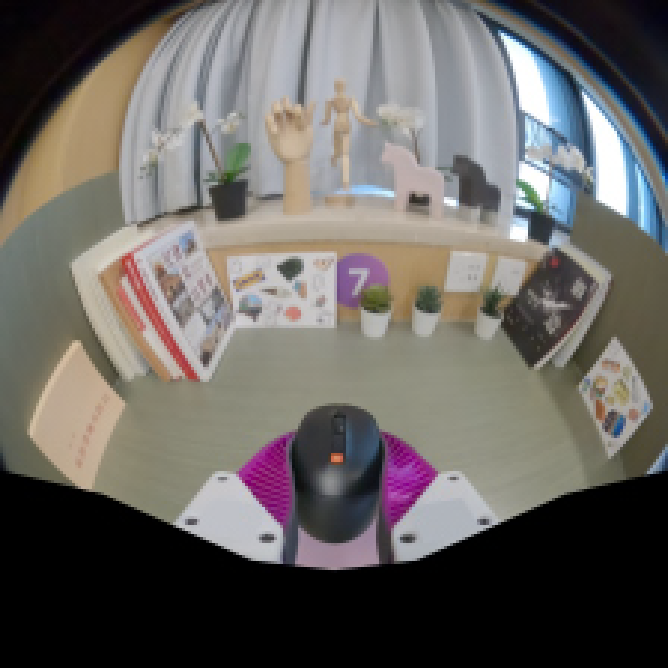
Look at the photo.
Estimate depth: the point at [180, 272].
362 millimeters
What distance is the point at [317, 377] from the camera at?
425 millimeters
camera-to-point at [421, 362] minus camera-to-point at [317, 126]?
-130 millimeters
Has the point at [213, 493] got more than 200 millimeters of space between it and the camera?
no
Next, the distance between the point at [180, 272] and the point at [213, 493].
384 millimeters
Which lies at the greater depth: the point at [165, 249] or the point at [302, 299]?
the point at [302, 299]
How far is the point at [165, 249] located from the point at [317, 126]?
576 millimeters
